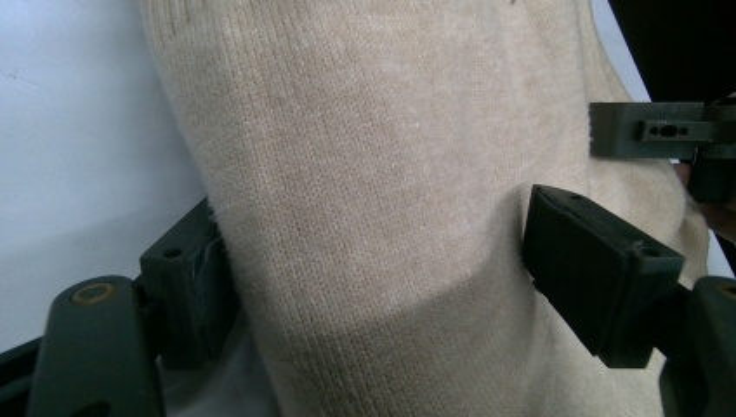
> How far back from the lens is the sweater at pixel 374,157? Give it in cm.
6.2
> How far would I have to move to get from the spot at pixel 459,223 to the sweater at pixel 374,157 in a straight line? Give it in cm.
2.2
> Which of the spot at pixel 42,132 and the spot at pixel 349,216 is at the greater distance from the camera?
spot at pixel 42,132
